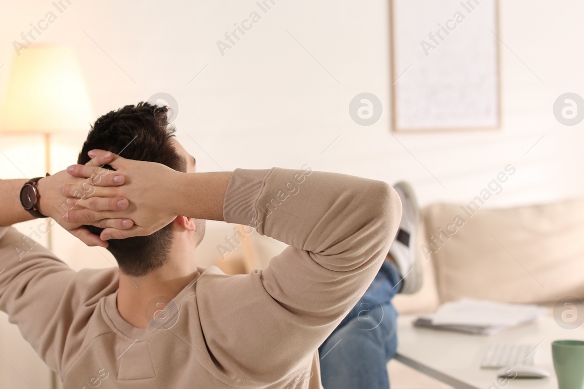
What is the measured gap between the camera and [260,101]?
2974 millimetres

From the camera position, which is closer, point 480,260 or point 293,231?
point 293,231

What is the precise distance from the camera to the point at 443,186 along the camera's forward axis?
10.6ft

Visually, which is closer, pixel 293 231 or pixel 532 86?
pixel 293 231

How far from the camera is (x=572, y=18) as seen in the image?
3.42 meters

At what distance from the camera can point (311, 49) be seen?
9.98 ft

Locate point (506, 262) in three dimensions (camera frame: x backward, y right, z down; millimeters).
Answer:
(-2804, 934, 301)

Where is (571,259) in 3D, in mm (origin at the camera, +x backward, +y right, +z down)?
(-2885, 1249, 294)

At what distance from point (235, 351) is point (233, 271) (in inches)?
68.8

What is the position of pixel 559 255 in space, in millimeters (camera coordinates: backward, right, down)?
(-2875, 1191, 275)

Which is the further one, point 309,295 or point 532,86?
point 532,86

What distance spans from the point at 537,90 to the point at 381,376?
249 centimetres

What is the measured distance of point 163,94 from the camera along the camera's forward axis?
2799 millimetres

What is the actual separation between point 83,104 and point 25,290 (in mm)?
1514

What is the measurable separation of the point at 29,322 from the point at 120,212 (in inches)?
14.4

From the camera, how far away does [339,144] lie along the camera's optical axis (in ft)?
10.1

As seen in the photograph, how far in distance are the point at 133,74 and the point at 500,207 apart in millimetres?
1790

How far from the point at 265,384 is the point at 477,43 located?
279 cm

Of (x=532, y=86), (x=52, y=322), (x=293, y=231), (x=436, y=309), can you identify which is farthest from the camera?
(x=532, y=86)

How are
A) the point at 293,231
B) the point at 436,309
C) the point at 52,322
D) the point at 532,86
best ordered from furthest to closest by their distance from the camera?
the point at 532,86 → the point at 436,309 → the point at 52,322 → the point at 293,231

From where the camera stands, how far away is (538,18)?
11.1ft

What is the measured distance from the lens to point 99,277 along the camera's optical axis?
1.08 metres

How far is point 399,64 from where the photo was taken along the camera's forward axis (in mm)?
3166
